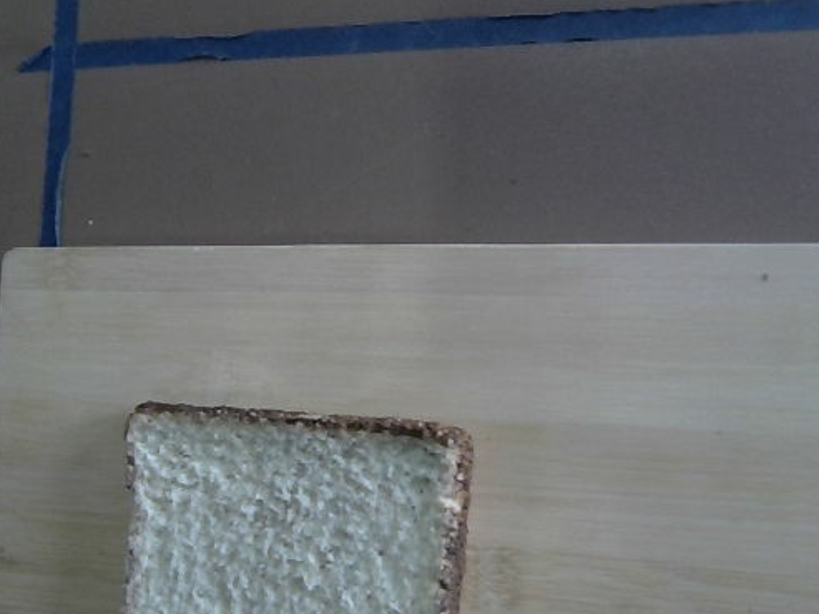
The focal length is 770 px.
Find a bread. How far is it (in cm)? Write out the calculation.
Position in the image: (296, 540)
Edge pixels: (127, 593), (458, 605)
Size in the image = √((458 − 127)² + (605 − 593)²) = 331 px
True size ≈ 10.2 cm
Distance = focal length × true size ÷ size in the image = 770 × 10.2 ÷ 331 = 23.7 cm
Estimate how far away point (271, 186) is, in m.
0.27
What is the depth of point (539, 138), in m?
0.25
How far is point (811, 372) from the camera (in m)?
0.22
